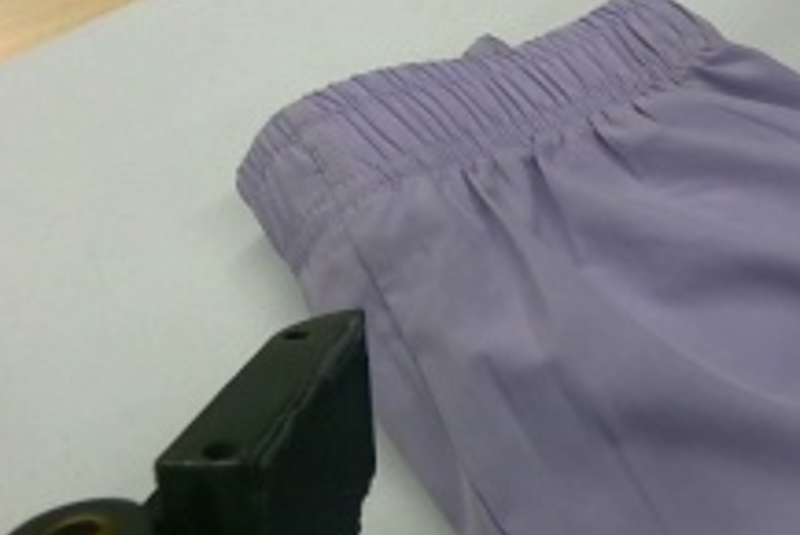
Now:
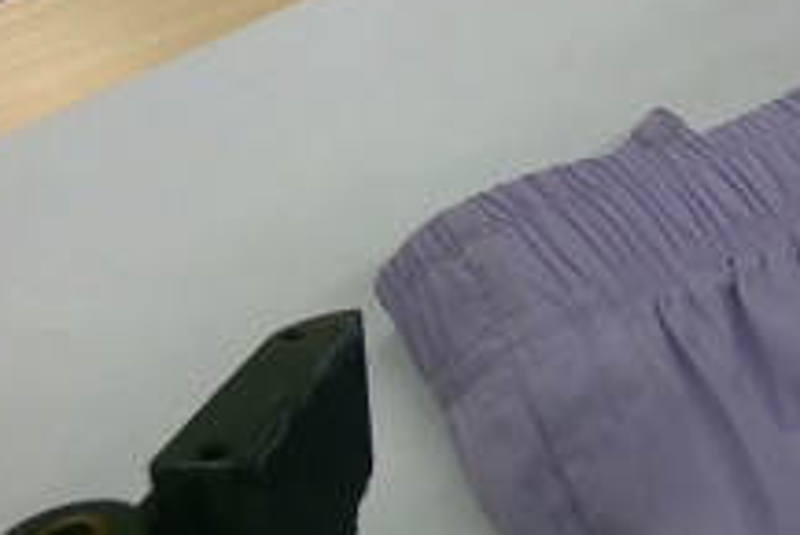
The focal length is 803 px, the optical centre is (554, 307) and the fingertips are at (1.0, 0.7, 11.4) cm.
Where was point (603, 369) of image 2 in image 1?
[414, 216]
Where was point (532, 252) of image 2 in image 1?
[357, 133]
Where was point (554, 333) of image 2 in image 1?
[375, 192]
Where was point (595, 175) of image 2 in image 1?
[415, 75]
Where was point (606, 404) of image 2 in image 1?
[417, 242]
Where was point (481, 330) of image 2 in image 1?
[316, 197]
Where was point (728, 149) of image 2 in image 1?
[536, 56]
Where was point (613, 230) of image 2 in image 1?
[429, 116]
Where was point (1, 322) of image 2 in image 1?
out of view
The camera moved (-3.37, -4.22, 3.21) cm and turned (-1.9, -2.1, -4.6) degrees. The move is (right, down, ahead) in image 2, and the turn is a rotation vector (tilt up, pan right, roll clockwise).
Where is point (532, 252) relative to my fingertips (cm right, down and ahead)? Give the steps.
In image 1: (357, 133)
Lens distortion: small
Corrected for the turn = (357, 133) rotated by (1.9, 2.1, 4.6) degrees = (402, 92)
Shift in y = 92 − 252 = -160 px
Pixels from centre = 92 − 307 = -215 px
Depth = (focal length × move down − pixels from centre × move ahead) / shift = (803 × (-4.22) − (-215) × 3.21) / (-160) = (-3388.66 − (-690.15)) / (-160) = -2698.51 / (-160) = 16.9 cm
Right of the camera = (x − centre x) × depth / focal length = (532 − 554) × 16.9 / 803 = -0.5 cm
Down from the camera = (y − centre y) × depth / focal length = (252 − 307) × 16.9 / 803 = -1.2 cm
Offset = (right, down, depth) − fingertips = (-0.5, -1.2, 16.9) − (1.0, 0.7, 11.4) = (-1.5, -1.9, 5.5) cm
Between the fingers? no
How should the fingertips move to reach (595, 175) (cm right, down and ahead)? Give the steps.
In image 1: (415, 75)
Lens distortion: small
Corrected for the turn = (415, 75) rotated by (1.9, 2.1, 4.6) degrees = (464, 38)
Shift in y = 38 − 175 = -137 px
Pixels from centre = 38 − 307 = -269 px
Depth = (focal length × move down − pixels from centre × move ahead) / shift = (803 × (-4.22) − (-269) × 3.21) / (-137) = (-3388.66 − (-863.49)) / (-137) = -2525.17 / (-137) = 18.4 cm
Right of the camera = (x − centre x) × depth / focal length = (595 − 554) × 18.4 / 803 = 0.9 cm
Down from the camera = (y − centre y) × depth / focal length = (175 − 307) × 18.4 / 803 = -3.0 cm
Offset = (right, down, depth) − fingertips = (0.9, -3.0, 18.4) − (1.0, 0.7, 11.4) = (-0.1, -3.7, 7.0) cm
Between the fingers? no
